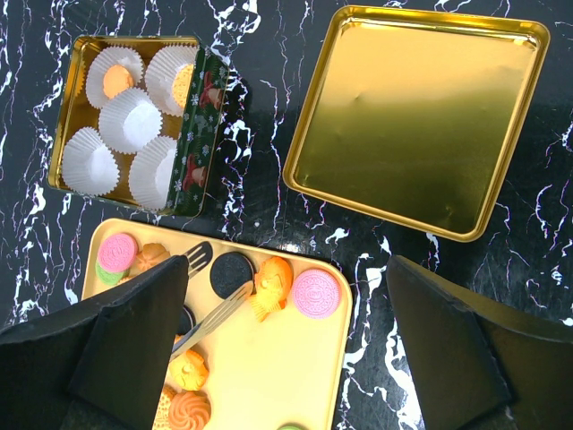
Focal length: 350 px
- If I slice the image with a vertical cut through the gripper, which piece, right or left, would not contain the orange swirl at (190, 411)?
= right
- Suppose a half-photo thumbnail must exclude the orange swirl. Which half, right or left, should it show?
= right
